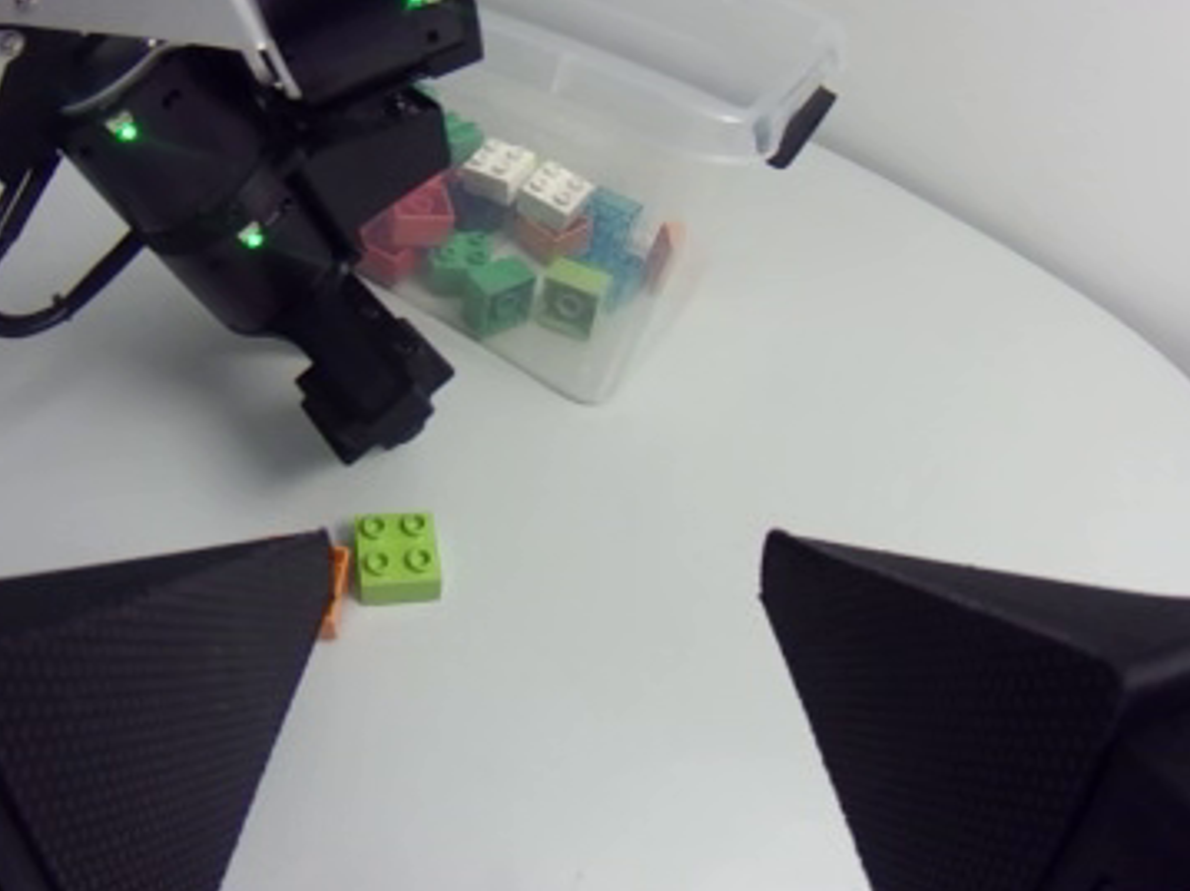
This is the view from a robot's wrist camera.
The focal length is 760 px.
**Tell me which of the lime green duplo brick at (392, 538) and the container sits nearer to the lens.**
the container

